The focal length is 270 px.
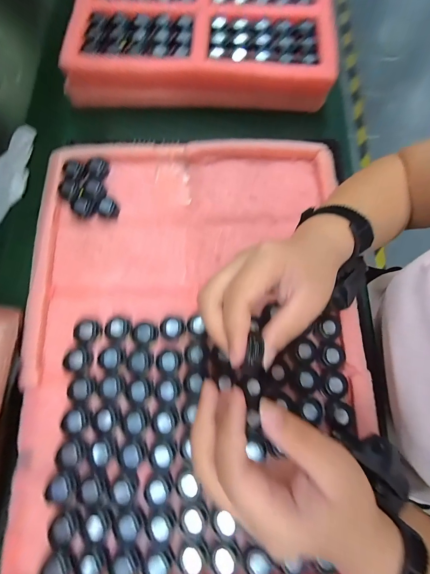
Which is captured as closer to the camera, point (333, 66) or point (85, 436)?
point (85, 436)

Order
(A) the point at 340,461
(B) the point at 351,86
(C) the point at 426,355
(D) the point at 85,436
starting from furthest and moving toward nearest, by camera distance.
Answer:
(B) the point at 351,86
(D) the point at 85,436
(C) the point at 426,355
(A) the point at 340,461

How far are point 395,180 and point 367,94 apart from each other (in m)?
1.544

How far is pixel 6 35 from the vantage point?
3.664 feet

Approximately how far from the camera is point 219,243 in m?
0.348

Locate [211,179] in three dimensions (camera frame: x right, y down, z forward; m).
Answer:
(-0.004, -0.144, 0.366)

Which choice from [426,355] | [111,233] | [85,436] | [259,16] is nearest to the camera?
[426,355]

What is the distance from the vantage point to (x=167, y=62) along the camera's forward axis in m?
0.357

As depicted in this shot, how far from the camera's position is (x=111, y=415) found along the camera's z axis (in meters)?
0.283

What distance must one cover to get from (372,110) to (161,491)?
1854mm

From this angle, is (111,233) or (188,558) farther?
(111,233)

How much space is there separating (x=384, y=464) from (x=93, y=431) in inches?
10.56

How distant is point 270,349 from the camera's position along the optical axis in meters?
0.187

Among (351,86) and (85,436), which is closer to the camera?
(85,436)

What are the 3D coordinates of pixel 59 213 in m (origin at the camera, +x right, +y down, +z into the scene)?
(-0.199, -0.093, 0.347)

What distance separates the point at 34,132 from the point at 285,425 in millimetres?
501

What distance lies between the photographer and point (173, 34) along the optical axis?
0.376 m

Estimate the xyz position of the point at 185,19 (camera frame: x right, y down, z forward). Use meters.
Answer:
(-0.042, -0.375, 0.382)

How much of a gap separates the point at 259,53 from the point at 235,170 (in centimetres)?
16.0

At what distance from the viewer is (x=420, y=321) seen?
9.91 inches

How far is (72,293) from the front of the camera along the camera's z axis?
32.5 cm

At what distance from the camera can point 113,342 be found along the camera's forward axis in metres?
0.312

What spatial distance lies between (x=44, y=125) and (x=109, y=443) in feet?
1.461
